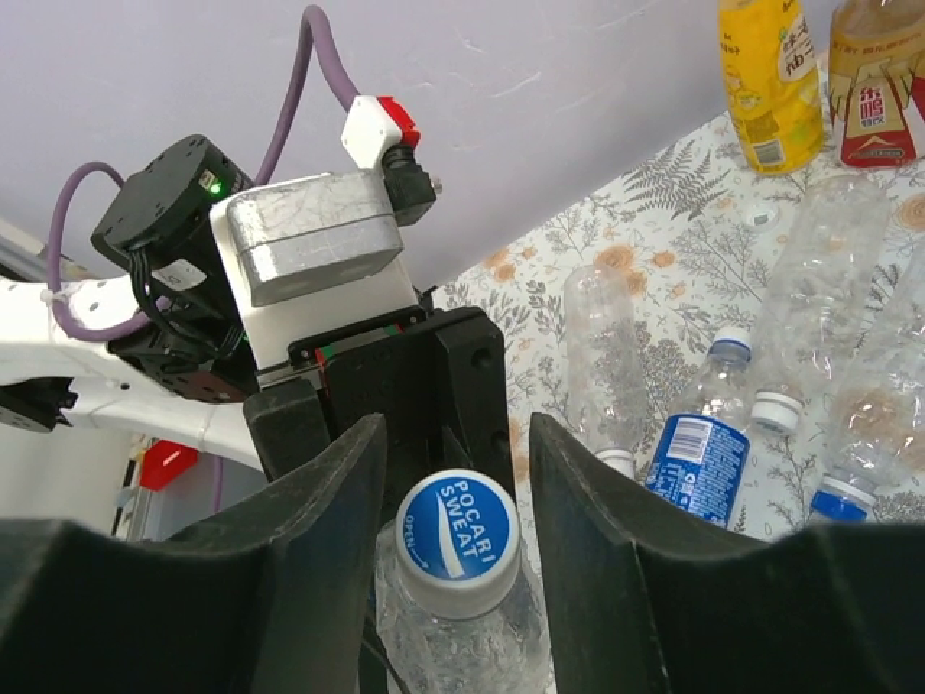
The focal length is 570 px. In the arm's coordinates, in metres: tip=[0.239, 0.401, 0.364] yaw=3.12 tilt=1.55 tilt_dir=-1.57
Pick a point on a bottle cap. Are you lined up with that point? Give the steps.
Bottle cap: pixel (457, 524)
Spot straight below the gripper: (738, 652)
Offset right in the image ≈ 0.003 m
Offset up in the image ≈ -0.029 m, ignoring height (the point only appears above the landing spot because of the viewpoint)
Image right, in the arm's axes = (cos(yaw), sin(yaw)) = (cos(3.12), sin(3.12)) = (-1.000, 0.022)
Image up, in the arm's axes = (-sin(yaw), cos(yaw)) = (-0.022, -1.000)
Move = offset right × image right + offset up × image up = 0.003 × (-1.000, 0.022) + (-0.029) × (-0.022, -1.000) = (-0.002, 0.029) m
Goal = tip + move = (0.239, 0.401) + (-0.002, 0.029) = (0.237, 0.430) m
Distance to move = √((-0.002)² + 0.029²) = 0.029 m
Lined up (within 0.02 m)? 0.029 ≥ 0.02, so no
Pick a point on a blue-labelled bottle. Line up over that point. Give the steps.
Blue-labelled bottle: pixel (701, 454)
Spot straight below the gripper: (738, 652)
Offset right in the image ≈ 0.017 m, ignoring height (the point only appears left of the landing spot because of the viewpoint)
Offset up in the image ≈ 0.117 m
Image right, in the arm's axes = (cos(yaw), sin(yaw)) = (cos(3.12), sin(3.12)) = (-1.000, 0.022)
Image up, in the arm's axes = (-sin(yaw), cos(yaw)) = (-0.022, -1.000)
Move = offset right × image right + offset up × image up = 0.017 × (-1.000, 0.022) + 0.117 × (-0.022, -1.000) = (-0.020, -0.117) m
Goal = tip + move = (0.239, 0.401) + (-0.020, -0.117) = (0.219, 0.284) m
Distance to move = √((-0.020)² + (-0.117)²) = 0.119 m
Lined up to begin with (within 0.02 m)? 0.119 ≥ 0.02, so no
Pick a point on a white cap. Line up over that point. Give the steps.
White cap: pixel (775, 411)
Spot straight below the gripper: (738, 652)
Offset right in the image ≈ 0.073 m
Offset up in the image ≈ 0.139 m
Image right, in the arm's axes = (cos(yaw), sin(yaw)) = (cos(3.12), sin(3.12)) = (-1.000, 0.022)
Image up, in the arm's axes = (-sin(yaw), cos(yaw)) = (-0.022, -1.000)
Move = offset right × image right + offset up × image up = 0.073 × (-1.000, 0.022) + 0.139 × (-0.022, -1.000) = (-0.076, -0.137) m
Goal = tip + move = (0.239, 0.401) + (-0.076, -0.137) = (0.163, 0.264) m
Distance to move = √((-0.076)² + (-0.137)²) = 0.157 m
Lined up to begin with (within 0.02 m)? 0.157 ≥ 0.02, so no
